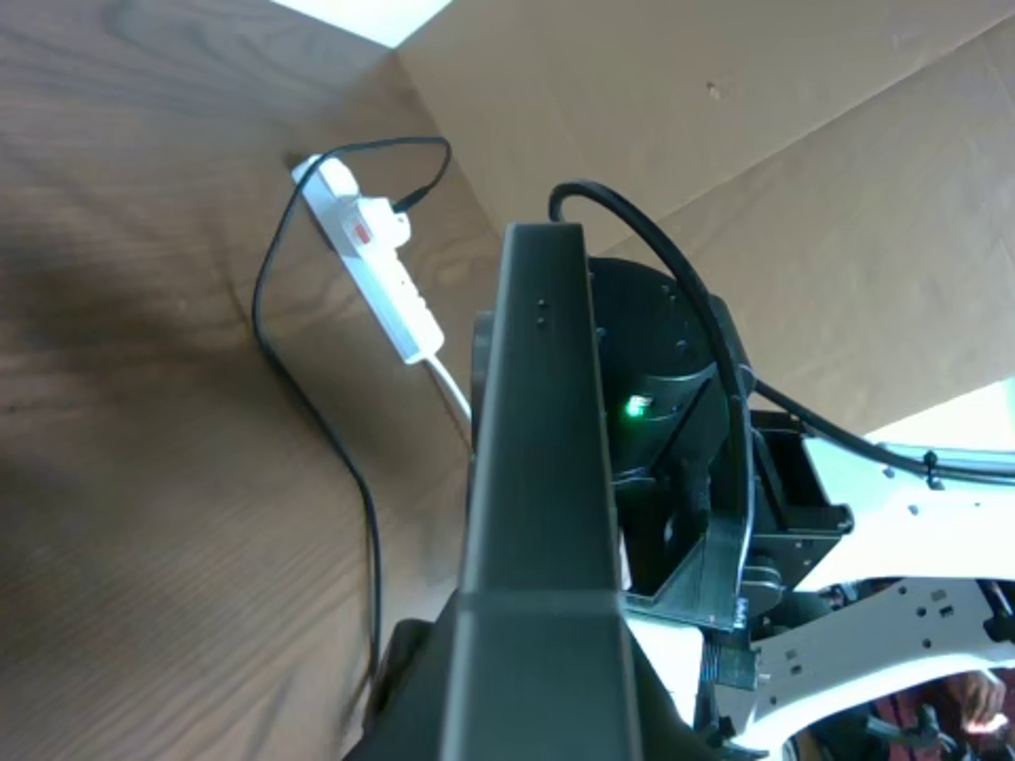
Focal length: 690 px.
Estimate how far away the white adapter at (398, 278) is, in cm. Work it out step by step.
Actual span ~ 19.6 cm
Edges: (325, 160), (440, 345)
Span in the image = sqrt((440 - 325)**2 + (345 - 160)**2) = 218 px
Depth = focal length * actual span / span in the image = 690 * 19.6 / 218 = 62.0 cm
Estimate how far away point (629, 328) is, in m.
0.211
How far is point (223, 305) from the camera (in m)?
0.466
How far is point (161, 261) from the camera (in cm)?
43.6
